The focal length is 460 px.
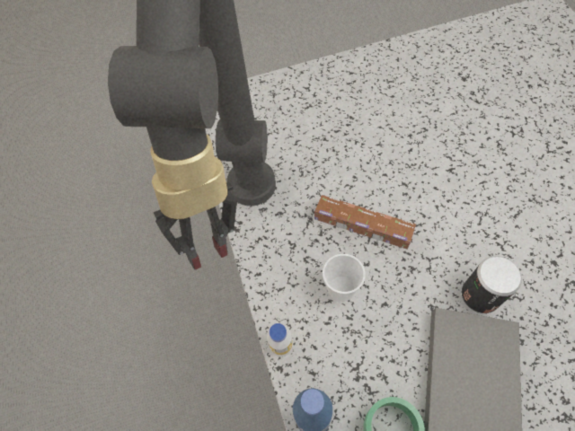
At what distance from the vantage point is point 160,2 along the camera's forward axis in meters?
0.440

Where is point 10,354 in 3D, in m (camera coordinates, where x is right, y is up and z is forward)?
(-0.941, -0.471, 1.568)

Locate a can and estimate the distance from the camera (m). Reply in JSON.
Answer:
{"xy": [491, 284], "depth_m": 0.789}

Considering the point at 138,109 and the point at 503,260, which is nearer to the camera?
the point at 138,109

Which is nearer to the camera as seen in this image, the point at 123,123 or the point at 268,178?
the point at 123,123

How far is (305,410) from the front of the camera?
1.957 feet

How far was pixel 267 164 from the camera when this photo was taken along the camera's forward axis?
102.6cm

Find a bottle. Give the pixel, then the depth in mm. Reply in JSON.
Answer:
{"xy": [313, 410], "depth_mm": 596}

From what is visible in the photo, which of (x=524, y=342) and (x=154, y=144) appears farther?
(x=524, y=342)

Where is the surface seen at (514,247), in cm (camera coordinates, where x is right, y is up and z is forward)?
(46.0, -6.5, 93.7)

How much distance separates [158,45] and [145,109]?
0.205 ft

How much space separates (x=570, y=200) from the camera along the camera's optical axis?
38.66 inches

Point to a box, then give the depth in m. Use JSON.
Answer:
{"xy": [365, 222], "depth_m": 0.941}

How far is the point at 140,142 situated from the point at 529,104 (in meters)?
1.493

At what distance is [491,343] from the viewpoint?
32.01 inches

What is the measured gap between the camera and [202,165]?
0.518 meters

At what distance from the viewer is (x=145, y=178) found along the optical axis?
188.9 centimetres

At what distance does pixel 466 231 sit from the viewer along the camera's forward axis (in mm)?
960

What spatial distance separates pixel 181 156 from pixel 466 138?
791 millimetres

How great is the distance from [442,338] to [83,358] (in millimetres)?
1232
